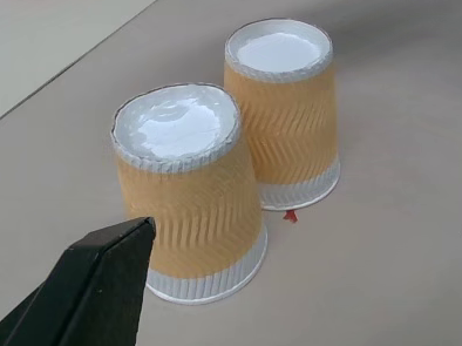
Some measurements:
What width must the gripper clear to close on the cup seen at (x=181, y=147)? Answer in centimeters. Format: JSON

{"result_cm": 5.8}

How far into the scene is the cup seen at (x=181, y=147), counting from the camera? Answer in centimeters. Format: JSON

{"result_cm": 19.0}

